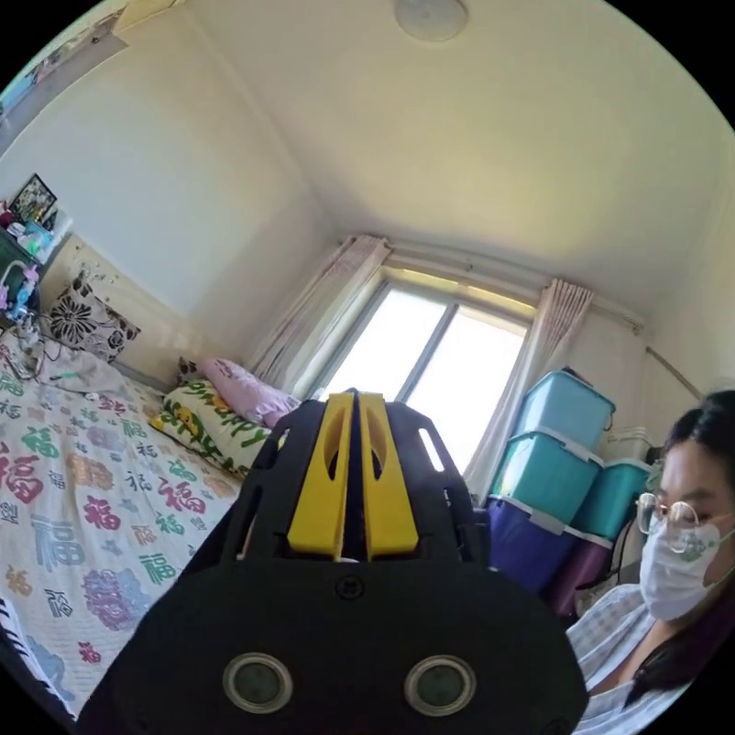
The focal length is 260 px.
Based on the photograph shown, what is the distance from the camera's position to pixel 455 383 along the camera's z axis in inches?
72.23

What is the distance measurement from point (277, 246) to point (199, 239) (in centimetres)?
71.6

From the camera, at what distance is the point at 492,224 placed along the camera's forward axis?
157.4 centimetres

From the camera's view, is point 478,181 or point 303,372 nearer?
point 478,181

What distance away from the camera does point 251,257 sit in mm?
1943

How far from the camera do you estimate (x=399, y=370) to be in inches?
79.23

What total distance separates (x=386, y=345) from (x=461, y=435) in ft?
3.110

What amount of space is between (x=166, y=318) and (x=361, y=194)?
1.810 metres

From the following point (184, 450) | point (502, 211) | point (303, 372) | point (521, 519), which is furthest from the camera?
point (303, 372)

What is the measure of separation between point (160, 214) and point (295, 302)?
1322 millimetres

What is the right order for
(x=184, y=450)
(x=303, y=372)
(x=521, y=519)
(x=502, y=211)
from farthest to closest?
(x=303, y=372), (x=502, y=211), (x=184, y=450), (x=521, y=519)

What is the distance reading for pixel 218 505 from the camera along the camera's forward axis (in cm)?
89.2

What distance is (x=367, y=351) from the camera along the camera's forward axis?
7.150 ft

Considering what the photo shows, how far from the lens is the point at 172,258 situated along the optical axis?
1.437m

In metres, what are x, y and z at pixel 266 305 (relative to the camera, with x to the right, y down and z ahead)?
(-0.942, -0.589, 2.273)

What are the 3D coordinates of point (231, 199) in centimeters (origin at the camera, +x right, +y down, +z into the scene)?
(-102.2, -130.8, 157.8)

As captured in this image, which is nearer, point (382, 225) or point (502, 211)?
point (502, 211)

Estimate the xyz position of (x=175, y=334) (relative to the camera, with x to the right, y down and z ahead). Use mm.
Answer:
(-1432, -268, 1606)

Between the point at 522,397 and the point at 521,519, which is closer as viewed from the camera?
the point at 521,519

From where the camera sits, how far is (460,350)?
75.87 inches

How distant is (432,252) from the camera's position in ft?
6.841

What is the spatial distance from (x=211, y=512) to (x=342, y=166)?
2374 mm

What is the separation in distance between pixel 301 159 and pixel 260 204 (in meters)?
0.526
